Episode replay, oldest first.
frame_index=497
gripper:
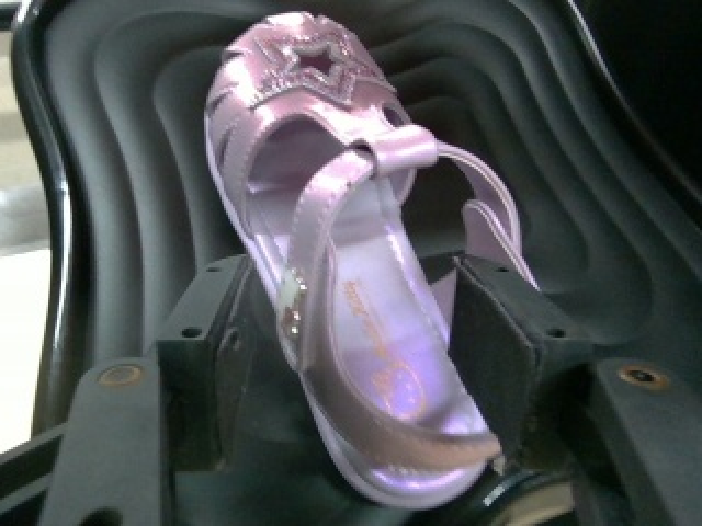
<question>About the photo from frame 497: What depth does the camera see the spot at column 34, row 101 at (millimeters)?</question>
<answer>approx. 176 mm</answer>
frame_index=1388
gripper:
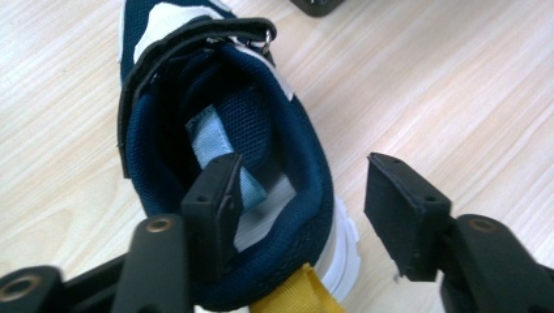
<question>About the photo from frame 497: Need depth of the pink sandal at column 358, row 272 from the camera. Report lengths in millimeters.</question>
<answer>approx. 150 mm</answer>
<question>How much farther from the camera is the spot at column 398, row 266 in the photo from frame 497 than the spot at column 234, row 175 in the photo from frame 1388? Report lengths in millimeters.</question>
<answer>64 mm</answer>
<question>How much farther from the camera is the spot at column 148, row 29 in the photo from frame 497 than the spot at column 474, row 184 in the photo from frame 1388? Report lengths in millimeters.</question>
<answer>34 mm</answer>
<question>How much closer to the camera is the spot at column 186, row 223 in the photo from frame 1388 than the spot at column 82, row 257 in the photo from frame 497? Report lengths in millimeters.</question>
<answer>89 mm</answer>
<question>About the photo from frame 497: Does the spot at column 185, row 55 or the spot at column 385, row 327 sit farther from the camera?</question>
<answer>the spot at column 185, row 55</answer>
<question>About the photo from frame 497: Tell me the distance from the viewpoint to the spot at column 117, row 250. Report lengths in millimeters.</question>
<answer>approx. 163 mm</answer>
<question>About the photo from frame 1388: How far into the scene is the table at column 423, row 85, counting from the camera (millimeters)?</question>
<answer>approx. 192 mm</answer>
